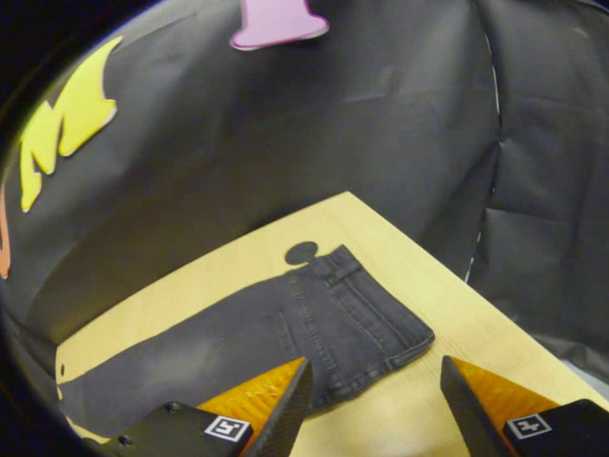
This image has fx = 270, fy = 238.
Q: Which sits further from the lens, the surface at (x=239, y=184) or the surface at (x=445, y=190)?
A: surface at (x=445, y=190)
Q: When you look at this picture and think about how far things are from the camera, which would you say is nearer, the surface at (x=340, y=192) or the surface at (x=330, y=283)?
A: surface at (x=330, y=283)
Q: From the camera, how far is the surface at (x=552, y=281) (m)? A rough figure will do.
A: 0.47
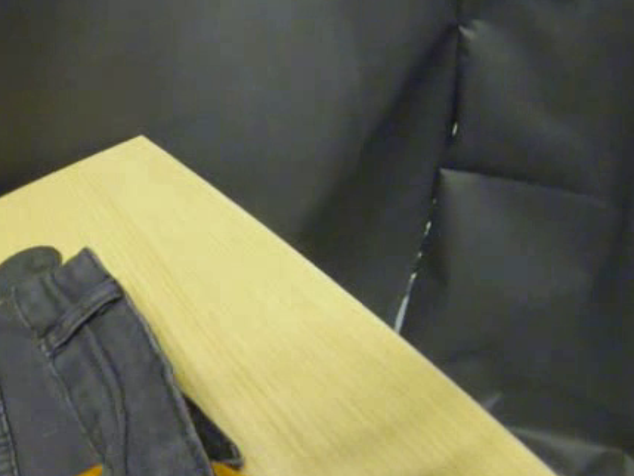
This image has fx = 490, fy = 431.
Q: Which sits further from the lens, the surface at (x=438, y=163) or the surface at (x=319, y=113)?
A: surface at (x=438, y=163)
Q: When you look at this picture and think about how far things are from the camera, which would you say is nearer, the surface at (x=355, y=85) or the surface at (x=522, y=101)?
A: surface at (x=355, y=85)
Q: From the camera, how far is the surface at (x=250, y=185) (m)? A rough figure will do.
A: 0.46
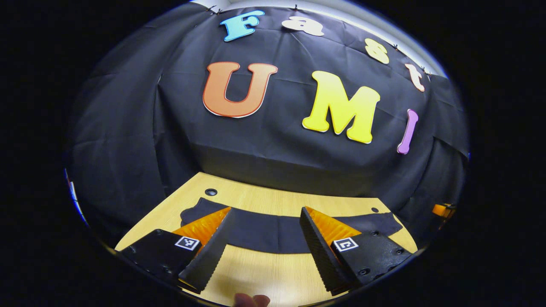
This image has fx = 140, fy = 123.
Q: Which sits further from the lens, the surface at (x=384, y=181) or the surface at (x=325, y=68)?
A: surface at (x=384, y=181)
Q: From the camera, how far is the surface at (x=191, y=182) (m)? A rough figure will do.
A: 0.54
